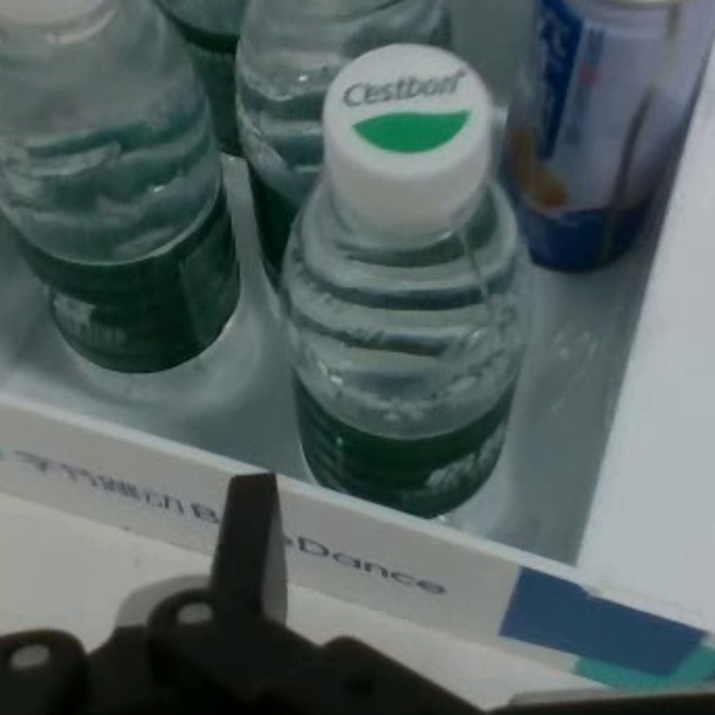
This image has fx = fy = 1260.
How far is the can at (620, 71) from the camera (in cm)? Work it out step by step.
Real size ≈ 4.9 cm
Endpoints: (528, 57), (699, 83)
Size in the image = √((699 − 528)² + (83 − 57)²) = 173 px
Distance = focal length × real size / size in the image = 1260 × 4.9 / 173 = 35.7 cm
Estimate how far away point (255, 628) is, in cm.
12.9
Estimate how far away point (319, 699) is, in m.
0.112
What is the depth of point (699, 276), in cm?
34.8
